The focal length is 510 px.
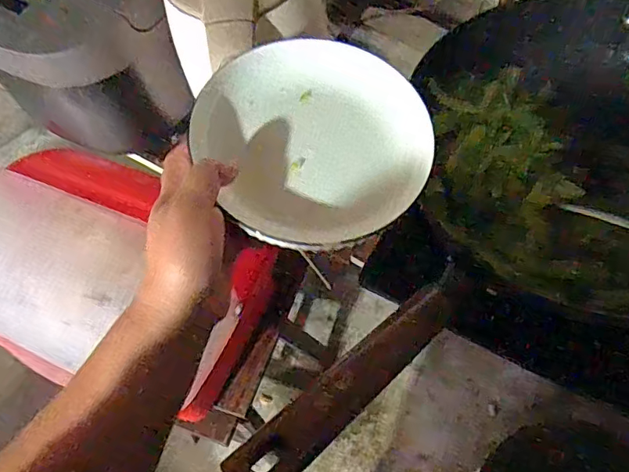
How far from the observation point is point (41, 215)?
2.176ft

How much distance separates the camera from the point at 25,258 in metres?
0.654

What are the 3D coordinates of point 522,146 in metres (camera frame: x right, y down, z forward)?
(0.193, -0.083, 0.470)

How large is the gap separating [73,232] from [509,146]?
533 millimetres

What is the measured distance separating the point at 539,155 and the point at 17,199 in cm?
63.3

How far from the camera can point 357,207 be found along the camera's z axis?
36.5 centimetres

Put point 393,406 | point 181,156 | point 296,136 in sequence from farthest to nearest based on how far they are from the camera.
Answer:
point 393,406 > point 296,136 > point 181,156

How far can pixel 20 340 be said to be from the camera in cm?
66.7

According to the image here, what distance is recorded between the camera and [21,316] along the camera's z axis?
0.662 metres

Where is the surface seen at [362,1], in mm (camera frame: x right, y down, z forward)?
(68, -332, 719)

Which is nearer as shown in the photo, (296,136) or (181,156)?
(181,156)

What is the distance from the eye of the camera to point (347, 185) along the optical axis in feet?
1.230

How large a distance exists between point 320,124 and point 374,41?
0.260m

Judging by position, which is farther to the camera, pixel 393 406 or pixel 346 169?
pixel 393 406

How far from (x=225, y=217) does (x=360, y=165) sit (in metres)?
0.112

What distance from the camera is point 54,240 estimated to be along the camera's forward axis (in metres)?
0.655

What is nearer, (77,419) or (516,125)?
(77,419)

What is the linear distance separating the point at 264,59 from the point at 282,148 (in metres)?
0.075

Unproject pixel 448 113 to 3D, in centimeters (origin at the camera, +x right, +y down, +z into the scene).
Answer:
(12.8, -11.6, 48.3)

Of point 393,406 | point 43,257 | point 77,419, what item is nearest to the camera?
point 77,419

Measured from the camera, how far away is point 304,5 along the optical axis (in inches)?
18.29

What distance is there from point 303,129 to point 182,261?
0.147 meters

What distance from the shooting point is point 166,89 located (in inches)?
22.76
